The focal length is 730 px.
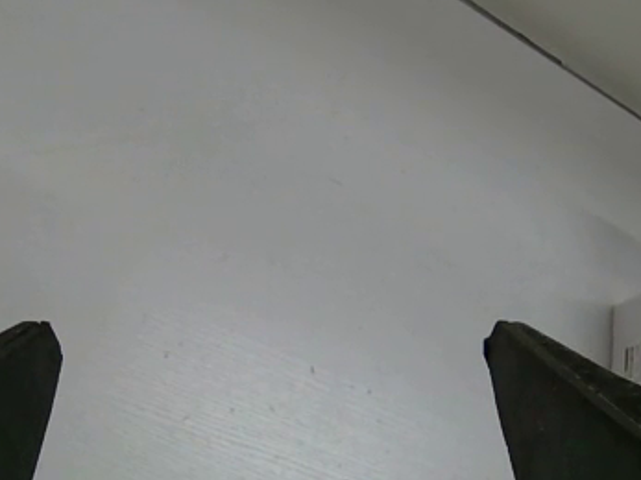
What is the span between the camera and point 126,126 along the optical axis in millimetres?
473

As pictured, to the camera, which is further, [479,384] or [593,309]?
[593,309]

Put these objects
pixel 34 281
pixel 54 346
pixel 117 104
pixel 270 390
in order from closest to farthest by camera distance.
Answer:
1. pixel 54 346
2. pixel 34 281
3. pixel 270 390
4. pixel 117 104

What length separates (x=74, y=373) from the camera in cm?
39.2

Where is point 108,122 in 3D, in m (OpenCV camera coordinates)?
(-0.138, -0.076, 0.467)

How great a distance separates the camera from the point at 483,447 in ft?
1.661

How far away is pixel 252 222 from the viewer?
490 mm

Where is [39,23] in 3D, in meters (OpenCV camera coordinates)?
(-0.185, -0.143, 0.472)

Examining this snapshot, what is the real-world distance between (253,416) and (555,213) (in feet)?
1.159

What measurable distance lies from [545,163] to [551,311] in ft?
0.493

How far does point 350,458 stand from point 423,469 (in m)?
0.057

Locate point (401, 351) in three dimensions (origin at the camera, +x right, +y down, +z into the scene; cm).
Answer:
(5.7, 7.8, 50.6)

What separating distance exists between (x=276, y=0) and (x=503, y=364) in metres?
0.500

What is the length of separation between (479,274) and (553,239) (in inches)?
4.00

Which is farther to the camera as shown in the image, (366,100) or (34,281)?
(366,100)

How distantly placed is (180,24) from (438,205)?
0.794 ft

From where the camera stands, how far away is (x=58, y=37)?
0.475 metres

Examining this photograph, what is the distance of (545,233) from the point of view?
632mm

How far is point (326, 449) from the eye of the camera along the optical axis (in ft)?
1.468

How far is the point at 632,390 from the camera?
0.103 meters

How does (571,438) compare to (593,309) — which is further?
(593,309)

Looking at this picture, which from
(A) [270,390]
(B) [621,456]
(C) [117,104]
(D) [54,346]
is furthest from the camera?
(C) [117,104]

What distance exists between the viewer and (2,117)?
43.3 centimetres
